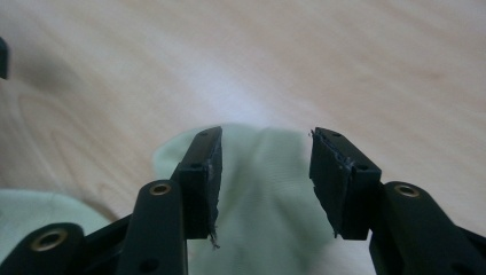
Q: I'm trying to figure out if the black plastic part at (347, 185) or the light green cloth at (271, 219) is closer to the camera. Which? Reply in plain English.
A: Depth-wise, of the black plastic part at (347, 185) and the light green cloth at (271, 219), the nearer is the black plastic part.
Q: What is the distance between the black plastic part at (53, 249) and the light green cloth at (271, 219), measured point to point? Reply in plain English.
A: Measured point to point, the black plastic part at (53, 249) and the light green cloth at (271, 219) are 0.10 m apart.
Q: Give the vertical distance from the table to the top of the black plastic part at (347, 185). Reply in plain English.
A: Measured up from the table, the highest point of the black plastic part at (347, 185) is at 0.06 m.
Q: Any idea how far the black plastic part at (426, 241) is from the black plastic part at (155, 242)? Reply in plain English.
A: The estimated distance from the black plastic part at (155, 242) to the black plastic part at (426, 241) is 0.07 m.
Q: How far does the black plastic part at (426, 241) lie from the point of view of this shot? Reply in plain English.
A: The depth of the black plastic part at (426, 241) is 0.06 m.
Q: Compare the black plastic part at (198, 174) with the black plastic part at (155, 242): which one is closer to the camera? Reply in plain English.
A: Comparing how far the black plastic part at (198, 174) and the black plastic part at (155, 242) are from the camera, the nearer is the black plastic part at (155, 242).
